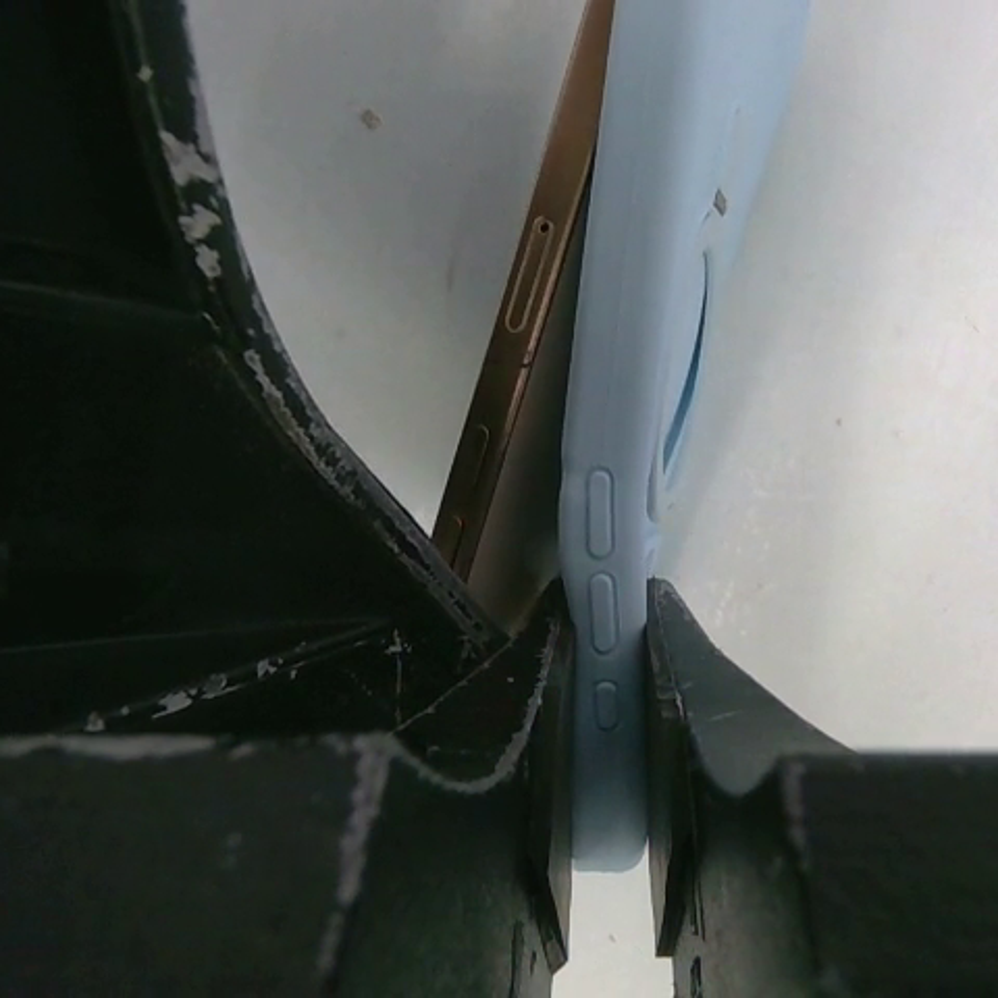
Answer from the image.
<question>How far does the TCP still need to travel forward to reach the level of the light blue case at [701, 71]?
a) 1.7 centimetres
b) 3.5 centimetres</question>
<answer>a) 1.7 centimetres</answer>
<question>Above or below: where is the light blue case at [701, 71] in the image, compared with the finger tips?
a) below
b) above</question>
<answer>b) above</answer>
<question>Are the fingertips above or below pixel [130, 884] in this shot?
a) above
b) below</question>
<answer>a) above</answer>
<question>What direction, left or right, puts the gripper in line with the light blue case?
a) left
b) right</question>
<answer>b) right</answer>
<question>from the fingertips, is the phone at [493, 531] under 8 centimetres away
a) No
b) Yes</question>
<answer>b) Yes</answer>
